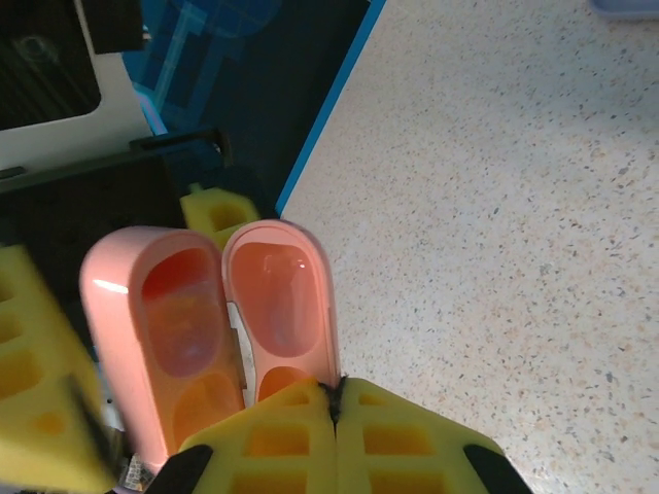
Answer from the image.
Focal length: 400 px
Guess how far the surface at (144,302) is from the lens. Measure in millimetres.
82 millimetres
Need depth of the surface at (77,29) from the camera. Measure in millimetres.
97 millimetres
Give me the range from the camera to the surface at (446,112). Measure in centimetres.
38.6 centimetres
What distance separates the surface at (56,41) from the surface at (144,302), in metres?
0.069 metres
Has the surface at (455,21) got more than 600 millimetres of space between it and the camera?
no
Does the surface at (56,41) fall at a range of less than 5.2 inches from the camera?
yes
